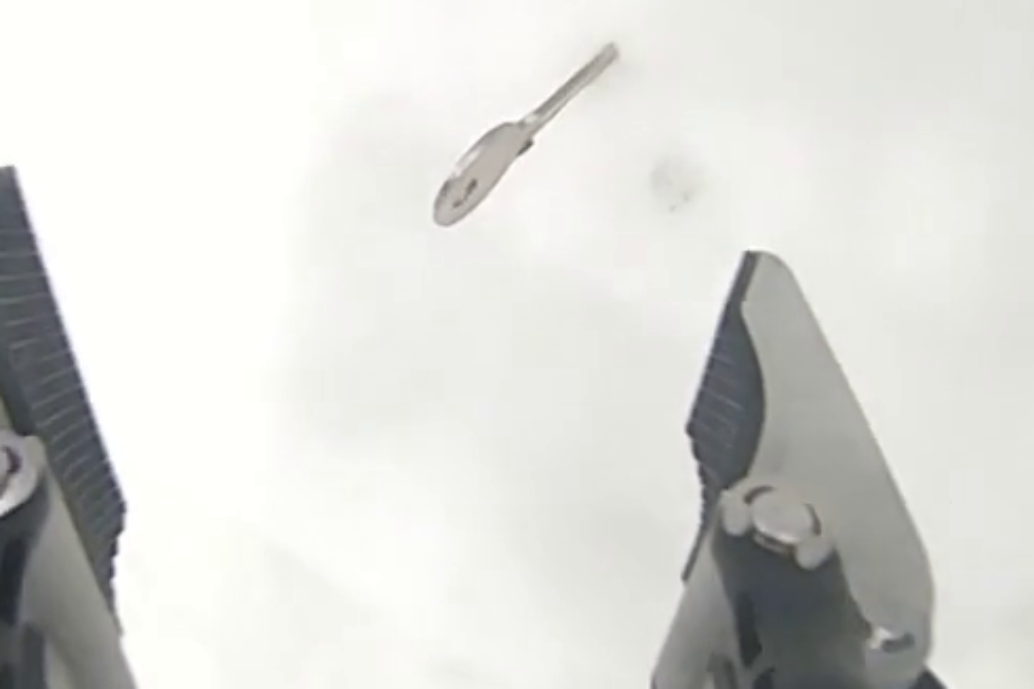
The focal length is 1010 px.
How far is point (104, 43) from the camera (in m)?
0.198
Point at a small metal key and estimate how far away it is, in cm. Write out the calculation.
Position in the image: (495, 154)
Edges: (435, 217), (576, 69)
Size in the image = sqrt((576 - 435)^2 + (217 - 69)^2) = 204 px
Real size: about 3.5 cm
Depth = focal length * real size / size in the image = 1010 * 3.5 / 204 = 17.3 cm
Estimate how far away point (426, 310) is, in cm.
18.4
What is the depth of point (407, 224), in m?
0.182
